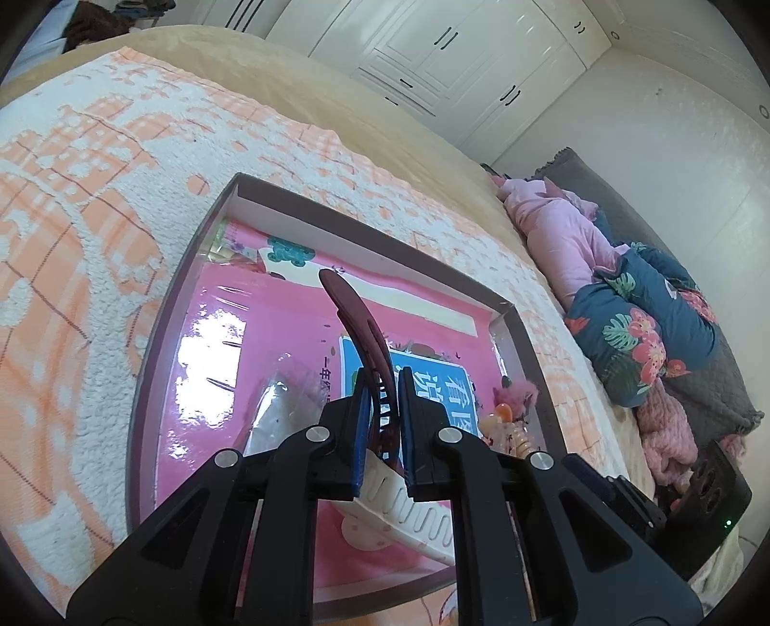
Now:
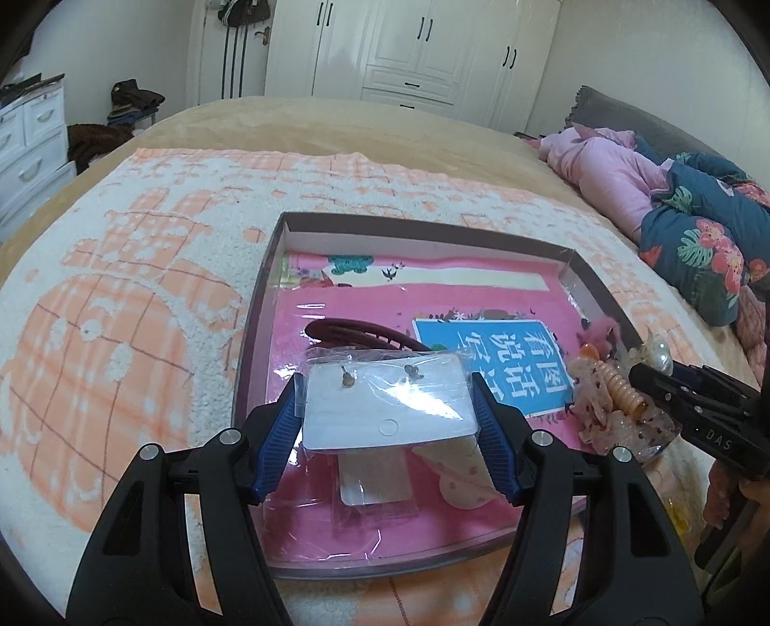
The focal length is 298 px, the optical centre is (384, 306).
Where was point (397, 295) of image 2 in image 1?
[330, 304]
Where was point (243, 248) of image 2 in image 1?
[181, 197]
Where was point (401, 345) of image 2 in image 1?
moved
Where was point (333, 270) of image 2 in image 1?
[270, 254]
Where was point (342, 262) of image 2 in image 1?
[282, 248]
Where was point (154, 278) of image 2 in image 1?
[78, 203]
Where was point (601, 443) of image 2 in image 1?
hidden
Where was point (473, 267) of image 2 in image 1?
[412, 293]
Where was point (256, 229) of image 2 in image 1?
[202, 179]
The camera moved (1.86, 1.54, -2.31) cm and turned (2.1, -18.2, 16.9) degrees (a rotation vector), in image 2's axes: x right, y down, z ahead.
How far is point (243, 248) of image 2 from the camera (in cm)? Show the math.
In image 1: (181, 197)
Lens distortion: too large to triangulate
Estimated depth ≈ 22.9 cm
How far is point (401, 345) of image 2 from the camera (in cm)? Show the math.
In image 1: it moved, so can't triangulate
Estimated depth ≈ 15.4 cm
